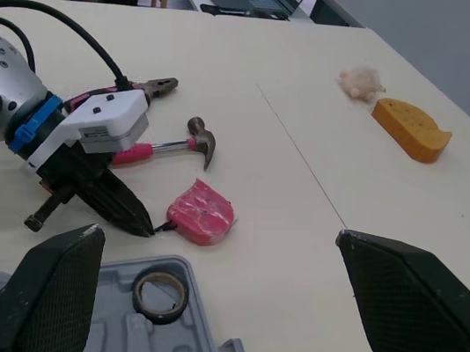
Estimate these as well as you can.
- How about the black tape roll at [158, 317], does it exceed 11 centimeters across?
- no
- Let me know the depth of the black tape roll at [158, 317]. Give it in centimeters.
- ~25.5 centimeters
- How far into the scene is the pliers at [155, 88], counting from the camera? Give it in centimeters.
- ~44.0 centimeters
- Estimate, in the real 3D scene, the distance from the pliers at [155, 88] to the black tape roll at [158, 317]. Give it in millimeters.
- ~303 millimeters
